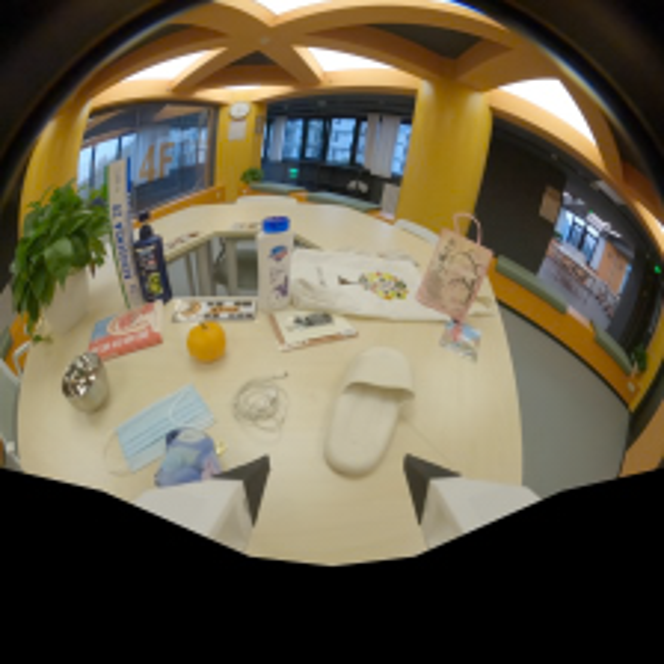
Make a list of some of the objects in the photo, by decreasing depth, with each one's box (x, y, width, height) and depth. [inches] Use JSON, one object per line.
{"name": "green potted plant", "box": [240, 166, 24, 27], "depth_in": 153.5}
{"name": "white tote bag", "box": [290, 249, 158, 71], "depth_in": 26.8}
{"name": "pink paper bag", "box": [415, 213, 77, 107], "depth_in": 23.5}
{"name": "dark blue bottle", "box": [133, 210, 39, 92], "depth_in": 19.5}
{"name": "white bottle", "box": [255, 216, 38, 95], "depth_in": 18.2}
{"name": "red booklet", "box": [89, 299, 74, 60], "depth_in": 17.0}
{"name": "orange fruit", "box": [187, 323, 38, 39], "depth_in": 15.5}
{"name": "beige slipper", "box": [323, 347, 92, 127], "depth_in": 15.0}
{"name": "white coiled cable", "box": [234, 374, 54, 59], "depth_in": 14.8}
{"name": "blue face mask", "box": [116, 385, 97, 86], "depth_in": 11.2}
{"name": "blue pouch", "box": [154, 427, 68, 59], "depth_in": 9.2}

